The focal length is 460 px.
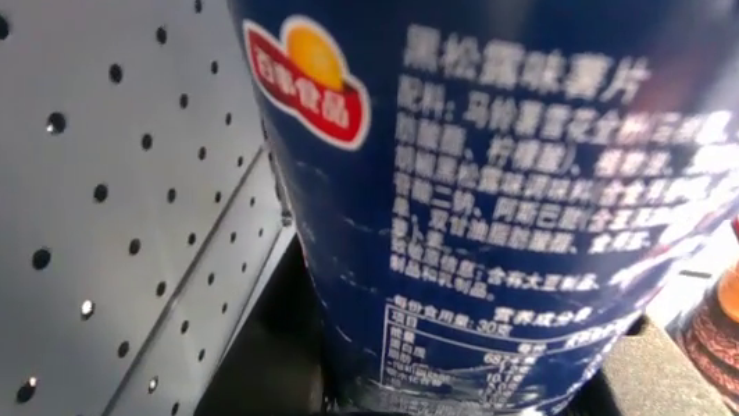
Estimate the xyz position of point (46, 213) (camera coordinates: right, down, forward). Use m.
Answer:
(-0.085, 0.002, 0.123)

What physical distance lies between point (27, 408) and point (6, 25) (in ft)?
0.32

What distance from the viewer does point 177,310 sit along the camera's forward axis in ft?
0.62

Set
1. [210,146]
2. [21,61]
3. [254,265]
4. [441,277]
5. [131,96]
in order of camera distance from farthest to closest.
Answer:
[254,265]
[210,146]
[131,96]
[21,61]
[441,277]

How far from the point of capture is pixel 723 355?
0.17m

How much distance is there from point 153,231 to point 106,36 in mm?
68

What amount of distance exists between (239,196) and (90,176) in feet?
0.32

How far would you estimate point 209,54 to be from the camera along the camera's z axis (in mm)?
187

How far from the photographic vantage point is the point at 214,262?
21.6 cm

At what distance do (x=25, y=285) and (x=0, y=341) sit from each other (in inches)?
0.55

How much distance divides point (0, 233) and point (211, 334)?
122mm

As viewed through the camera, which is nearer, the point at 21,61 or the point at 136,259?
the point at 21,61

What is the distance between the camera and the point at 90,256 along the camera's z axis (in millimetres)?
141

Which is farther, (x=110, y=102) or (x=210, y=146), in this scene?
(x=210, y=146)

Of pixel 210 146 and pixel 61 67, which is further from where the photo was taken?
pixel 210 146

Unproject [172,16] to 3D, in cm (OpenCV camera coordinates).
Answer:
(-6.8, -6.6, 16.2)

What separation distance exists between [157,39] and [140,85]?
18 mm

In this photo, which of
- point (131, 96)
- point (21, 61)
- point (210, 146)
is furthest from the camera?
point (210, 146)

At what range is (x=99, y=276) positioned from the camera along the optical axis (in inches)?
5.73

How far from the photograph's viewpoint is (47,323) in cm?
12.8

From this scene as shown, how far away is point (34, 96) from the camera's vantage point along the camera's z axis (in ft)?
0.38

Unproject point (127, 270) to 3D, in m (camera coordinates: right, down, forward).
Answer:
(-0.083, 0.022, 0.158)

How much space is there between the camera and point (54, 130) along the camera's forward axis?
122 millimetres
